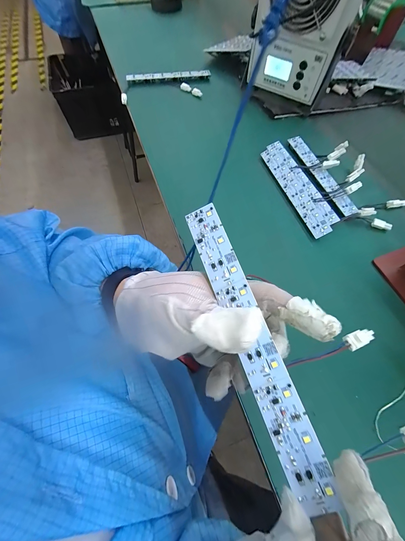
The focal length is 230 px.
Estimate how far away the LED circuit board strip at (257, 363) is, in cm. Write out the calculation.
Edge pixels: (202, 208), (325, 514)
Physical size ~ 21.1 cm
Size in the image = sqrt((325 - 202)**2 + (514 - 208)**2) = 330 px
Distance = focal length * physical size / size in the image = 230 * 21.1 / 330 = 14.7 cm
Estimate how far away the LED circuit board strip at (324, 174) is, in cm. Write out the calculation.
Edge pixels: (292, 137), (351, 213)
Physical size ~ 16.3 cm
Size in the image = sqrt((351 - 292)**2 + (213 - 137)**2) = 96 px
Distance = focal length * physical size / size in the image = 230 * 16.3 / 96 = 39.1 cm
